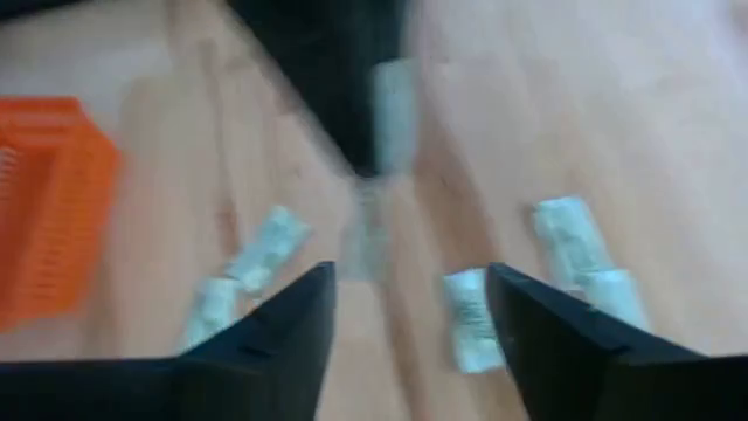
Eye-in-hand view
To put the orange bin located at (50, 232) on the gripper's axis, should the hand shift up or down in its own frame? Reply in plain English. Go down.
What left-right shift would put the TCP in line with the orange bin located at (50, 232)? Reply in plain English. From here, 0.221 m to the left.
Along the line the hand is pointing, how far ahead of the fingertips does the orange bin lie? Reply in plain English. Roughly 0.124 m ahead of the tips.
